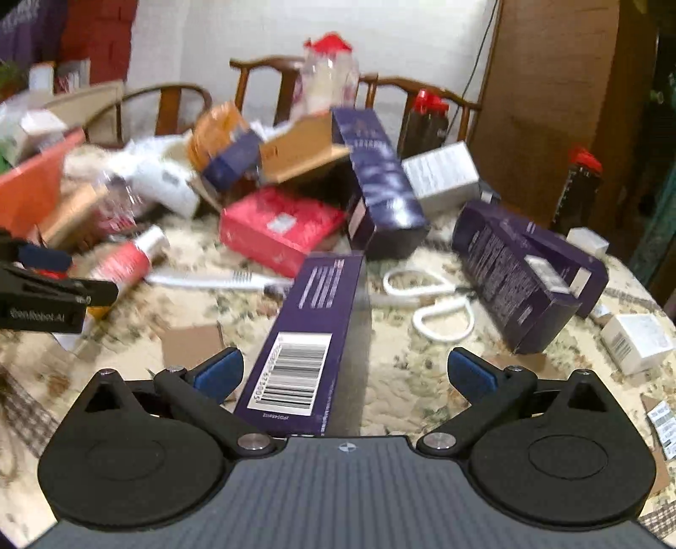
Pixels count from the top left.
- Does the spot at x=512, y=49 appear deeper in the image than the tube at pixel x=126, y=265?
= yes
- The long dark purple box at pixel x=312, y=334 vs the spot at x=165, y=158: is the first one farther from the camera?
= no
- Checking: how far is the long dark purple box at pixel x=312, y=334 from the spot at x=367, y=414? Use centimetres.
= 7.8
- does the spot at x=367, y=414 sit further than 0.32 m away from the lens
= no
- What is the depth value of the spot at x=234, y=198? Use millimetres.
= 322
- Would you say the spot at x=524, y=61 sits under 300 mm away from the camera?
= no
